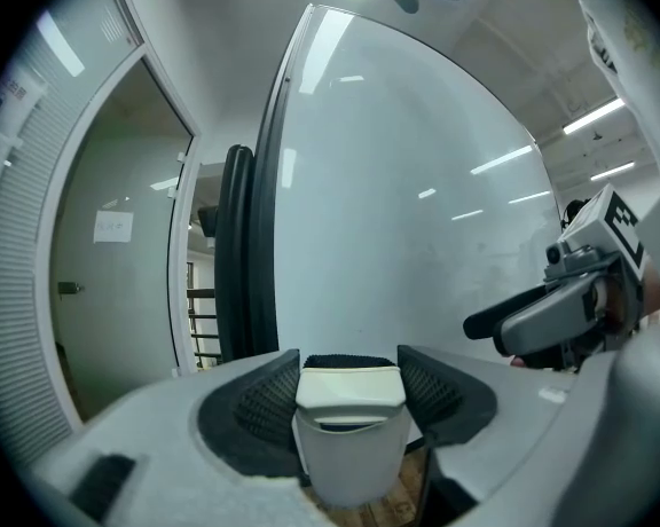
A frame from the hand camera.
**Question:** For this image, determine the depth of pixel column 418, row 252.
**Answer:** About 15.3 cm from the camera.

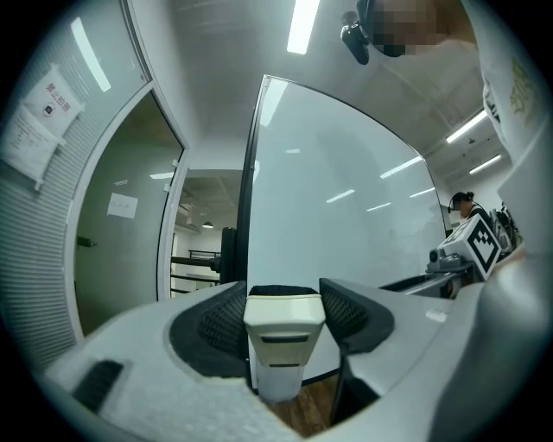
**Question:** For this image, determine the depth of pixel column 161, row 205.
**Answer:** About 118.6 cm from the camera.

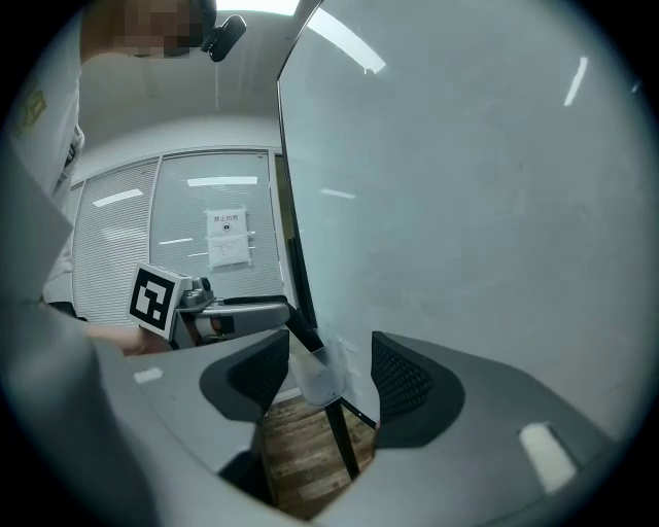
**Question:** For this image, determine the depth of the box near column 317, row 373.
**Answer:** About 17.9 cm from the camera.

